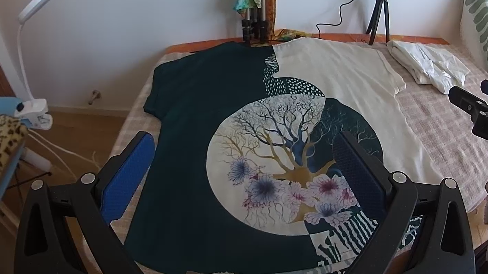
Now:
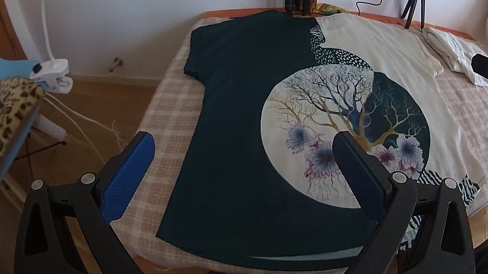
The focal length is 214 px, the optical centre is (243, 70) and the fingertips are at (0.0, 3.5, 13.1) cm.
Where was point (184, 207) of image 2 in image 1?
[141, 230]
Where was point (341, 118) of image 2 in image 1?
[284, 150]
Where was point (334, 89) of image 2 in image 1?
[280, 121]
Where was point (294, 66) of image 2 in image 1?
[245, 98]
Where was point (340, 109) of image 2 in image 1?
[284, 140]
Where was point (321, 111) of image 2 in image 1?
[264, 144]
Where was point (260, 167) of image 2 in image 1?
[204, 198]
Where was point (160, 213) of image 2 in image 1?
[123, 234]
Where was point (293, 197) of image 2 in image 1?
[232, 224]
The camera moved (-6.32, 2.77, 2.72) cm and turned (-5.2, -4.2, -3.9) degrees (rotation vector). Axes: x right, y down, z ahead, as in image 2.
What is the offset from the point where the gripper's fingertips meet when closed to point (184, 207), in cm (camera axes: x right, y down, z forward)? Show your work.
Same point in image 1: (141, 230)
Lens distortion: too large to triangulate
Estimated depth ≈ 19.2 cm
Right of the camera ≈ -6.5 cm
Down from the camera ≈ 15.1 cm
From the fingertips = (right, down, depth) − fingertips = (-6.5, 15.1, 19.2) − (0.0, 3.5, 13.1) = (-6.5, 11.6, 6.1) cm
Between the fingers? no
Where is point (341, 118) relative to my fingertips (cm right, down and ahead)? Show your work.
Same point in image 1: (284, 150)
Lens distortion: too large to triangulate
Estimated depth ≈ 27.1 cm
Right of the camera ≈ 13.7 cm
Down from the camera ≈ 6.8 cm
From the fingertips = (right, down, depth) − fingertips = (13.7, 6.8, 27.1) − (0.0, 3.5, 13.1) = (13.7, 3.3, 14.0) cm
Between the fingers? no
